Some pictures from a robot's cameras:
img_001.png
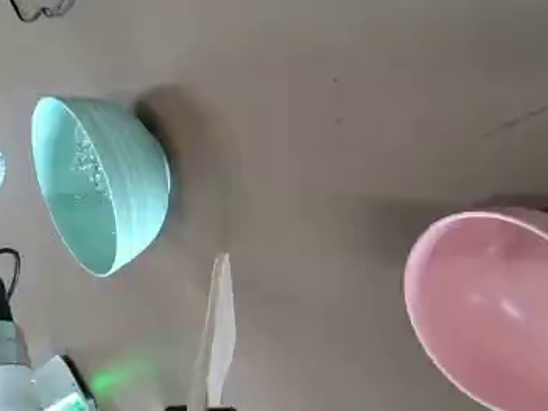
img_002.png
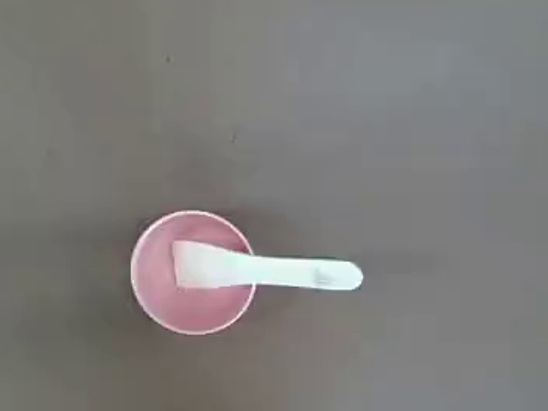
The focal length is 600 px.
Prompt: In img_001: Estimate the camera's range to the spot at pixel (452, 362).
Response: 363 mm

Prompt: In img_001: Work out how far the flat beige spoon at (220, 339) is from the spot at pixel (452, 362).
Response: 219 mm

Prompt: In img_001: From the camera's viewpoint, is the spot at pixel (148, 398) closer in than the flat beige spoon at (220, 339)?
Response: no

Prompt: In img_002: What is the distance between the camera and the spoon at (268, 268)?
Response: 547 mm

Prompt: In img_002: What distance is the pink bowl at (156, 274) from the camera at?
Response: 591 mm

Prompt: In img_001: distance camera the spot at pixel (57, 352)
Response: 1297 mm

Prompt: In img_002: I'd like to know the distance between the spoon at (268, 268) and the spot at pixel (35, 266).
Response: 259 mm

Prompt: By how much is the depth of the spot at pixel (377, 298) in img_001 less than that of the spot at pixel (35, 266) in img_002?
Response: 153 mm

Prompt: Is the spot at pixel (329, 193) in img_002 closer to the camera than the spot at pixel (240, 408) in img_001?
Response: yes

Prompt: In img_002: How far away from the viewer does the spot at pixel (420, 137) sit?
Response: 597 mm

